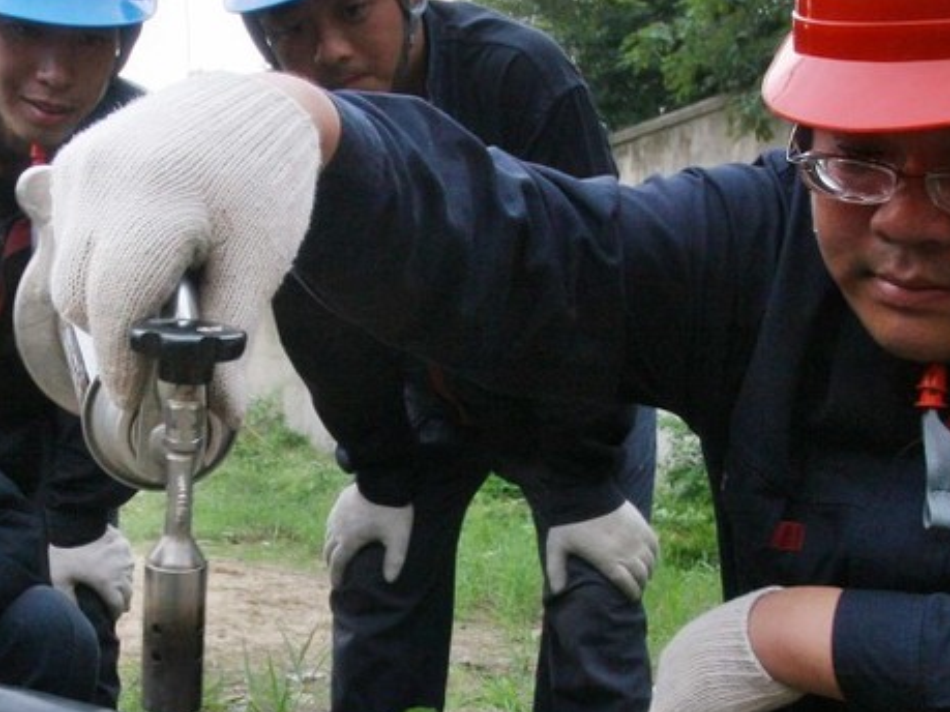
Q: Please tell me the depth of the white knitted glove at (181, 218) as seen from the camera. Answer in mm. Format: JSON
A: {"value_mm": 968}
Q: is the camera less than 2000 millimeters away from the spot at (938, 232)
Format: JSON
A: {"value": true}
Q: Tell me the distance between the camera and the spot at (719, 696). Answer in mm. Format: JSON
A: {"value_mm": 1061}
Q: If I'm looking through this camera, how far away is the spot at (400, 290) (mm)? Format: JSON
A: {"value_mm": 1129}
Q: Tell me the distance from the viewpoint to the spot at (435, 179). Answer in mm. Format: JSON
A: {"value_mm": 1119}
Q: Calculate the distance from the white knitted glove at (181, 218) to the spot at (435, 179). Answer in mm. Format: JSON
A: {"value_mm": 228}
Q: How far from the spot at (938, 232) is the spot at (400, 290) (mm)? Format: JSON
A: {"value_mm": 342}
